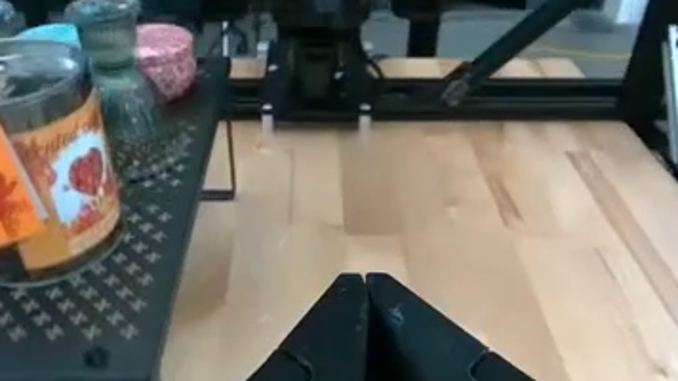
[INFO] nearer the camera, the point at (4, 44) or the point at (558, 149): the point at (4, 44)
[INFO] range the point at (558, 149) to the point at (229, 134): 34 centimeters
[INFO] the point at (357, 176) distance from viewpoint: 61 centimeters
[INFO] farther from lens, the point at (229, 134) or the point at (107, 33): the point at (229, 134)
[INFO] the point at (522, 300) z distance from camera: 47 centimeters
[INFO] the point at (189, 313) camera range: 45 centimeters
